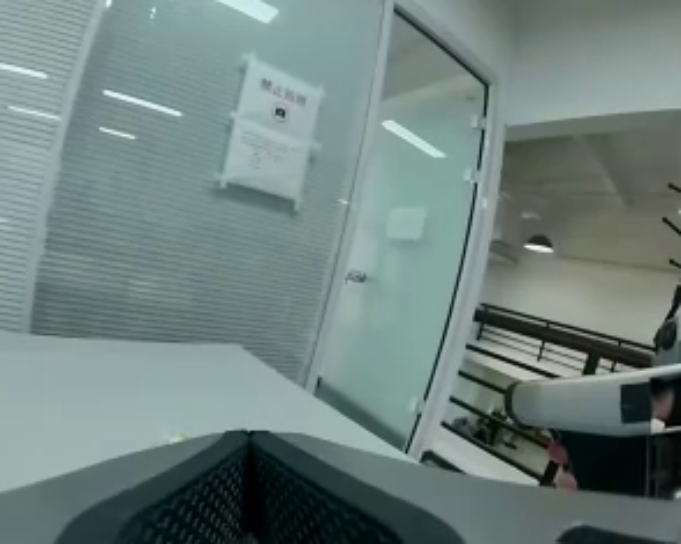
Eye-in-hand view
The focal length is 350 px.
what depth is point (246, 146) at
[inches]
I'd say 44.9 in.
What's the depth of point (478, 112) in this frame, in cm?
Close to 204.9 cm.
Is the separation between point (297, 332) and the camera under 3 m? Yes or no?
yes
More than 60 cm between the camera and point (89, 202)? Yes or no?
yes
